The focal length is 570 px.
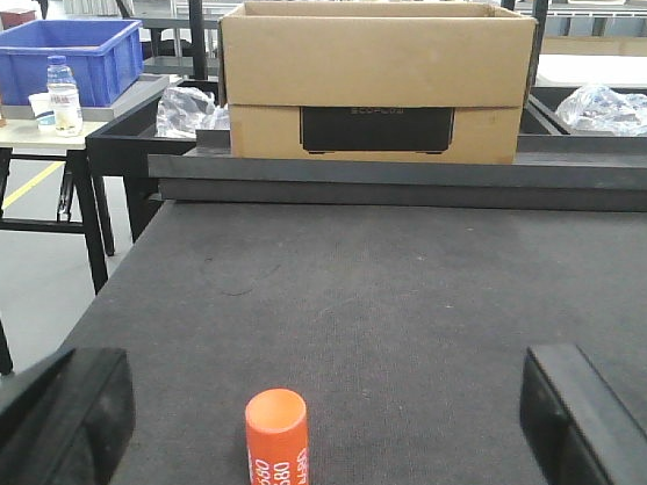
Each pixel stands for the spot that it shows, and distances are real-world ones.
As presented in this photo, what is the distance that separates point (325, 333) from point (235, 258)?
202mm

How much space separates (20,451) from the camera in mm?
82

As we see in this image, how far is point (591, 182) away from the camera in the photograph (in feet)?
2.98

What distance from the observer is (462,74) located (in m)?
0.85

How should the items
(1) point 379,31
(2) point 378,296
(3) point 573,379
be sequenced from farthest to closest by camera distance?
(1) point 379,31, (2) point 378,296, (3) point 573,379

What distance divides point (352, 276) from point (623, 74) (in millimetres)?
1753

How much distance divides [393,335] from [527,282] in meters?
0.22

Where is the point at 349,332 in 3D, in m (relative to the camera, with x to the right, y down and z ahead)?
(0.028, 0.099, 0.637)

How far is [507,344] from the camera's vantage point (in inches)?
24.64

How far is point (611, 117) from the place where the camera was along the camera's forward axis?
1.53m

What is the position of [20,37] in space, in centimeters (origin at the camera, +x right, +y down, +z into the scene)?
(-87.3, -59.1, 163.5)

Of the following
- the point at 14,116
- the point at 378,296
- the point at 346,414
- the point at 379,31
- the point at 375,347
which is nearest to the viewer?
the point at 346,414

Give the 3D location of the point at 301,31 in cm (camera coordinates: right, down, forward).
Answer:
(-3.2, -30.8, 82.5)

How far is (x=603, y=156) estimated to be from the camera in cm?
110.9

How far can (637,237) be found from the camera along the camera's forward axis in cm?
87.0

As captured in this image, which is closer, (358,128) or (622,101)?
(358,128)

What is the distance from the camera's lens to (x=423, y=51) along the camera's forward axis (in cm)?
83.4

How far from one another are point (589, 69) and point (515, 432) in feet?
6.52

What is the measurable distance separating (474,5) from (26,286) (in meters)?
1.96

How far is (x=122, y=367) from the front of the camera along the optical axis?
10.5 centimetres

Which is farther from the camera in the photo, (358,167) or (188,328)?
(358,167)

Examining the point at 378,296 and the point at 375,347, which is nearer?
the point at 375,347

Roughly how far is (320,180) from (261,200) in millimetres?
101
